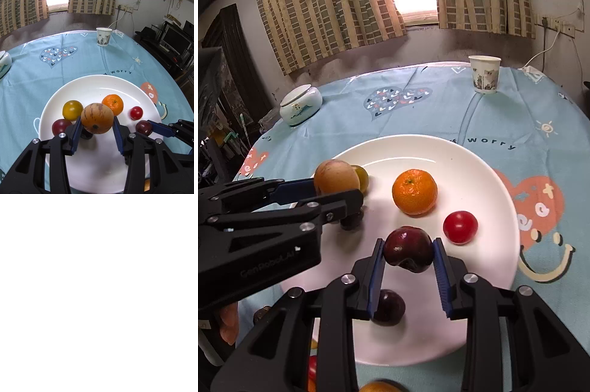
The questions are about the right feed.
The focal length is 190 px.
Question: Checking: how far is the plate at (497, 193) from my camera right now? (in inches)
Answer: About 6.6 in.

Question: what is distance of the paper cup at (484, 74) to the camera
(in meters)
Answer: 0.302 m or so.

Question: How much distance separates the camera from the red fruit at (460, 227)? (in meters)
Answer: That's 0.155 m.

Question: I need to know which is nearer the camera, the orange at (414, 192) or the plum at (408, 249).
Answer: The plum is in front.

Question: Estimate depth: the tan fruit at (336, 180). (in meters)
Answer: Estimated at 0.148 m.

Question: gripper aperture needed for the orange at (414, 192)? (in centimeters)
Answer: Just about 4.5 cm.

